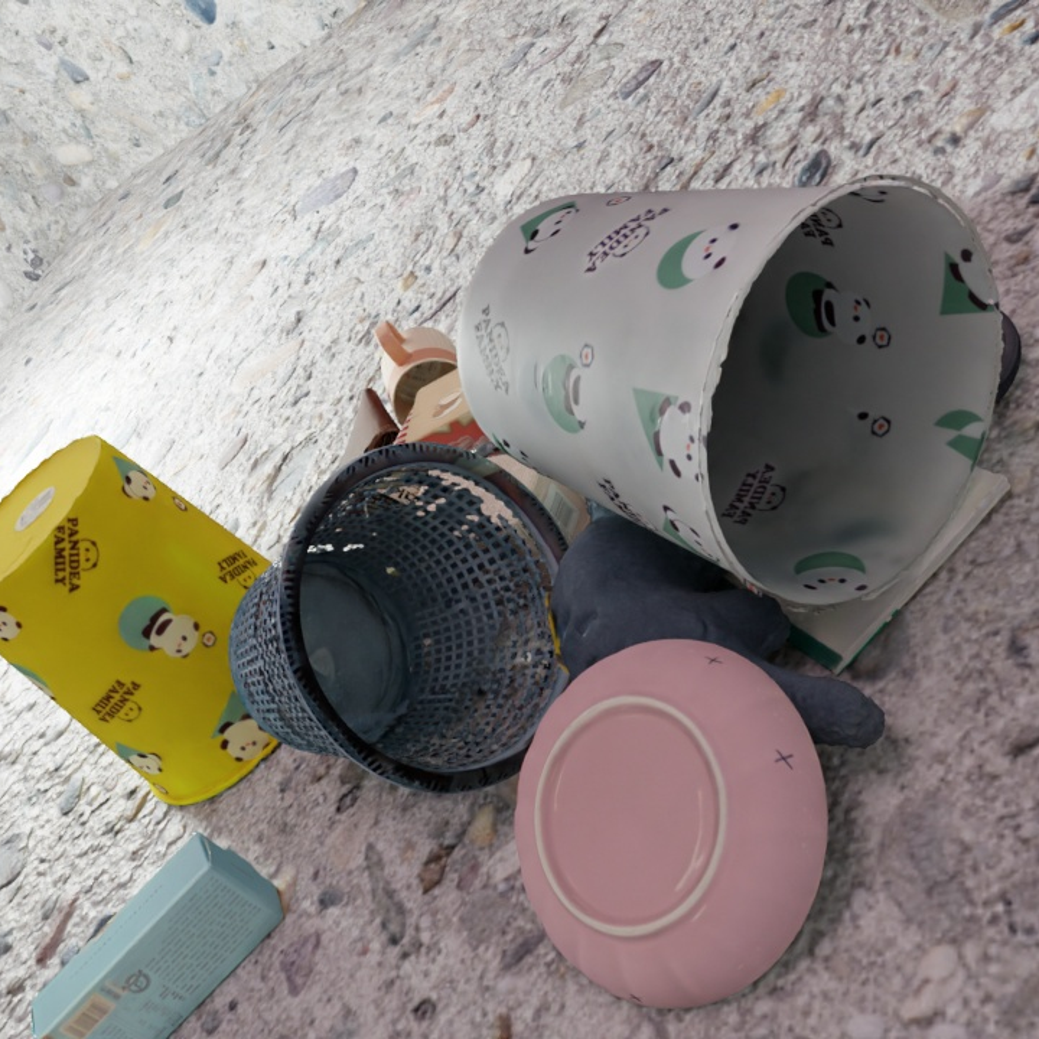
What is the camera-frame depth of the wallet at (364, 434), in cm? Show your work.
Edges: (366, 386), (339, 471)
Physical size across the view ≈ 8.4 cm
Size in the image = √((366 - 339)² + (471 - 386)²) = 89 px
Focal length ≈ 1320 px
Depth = focal length · physical size / size in the image = 1320 · 8.4 / 89 = 124.6 cm
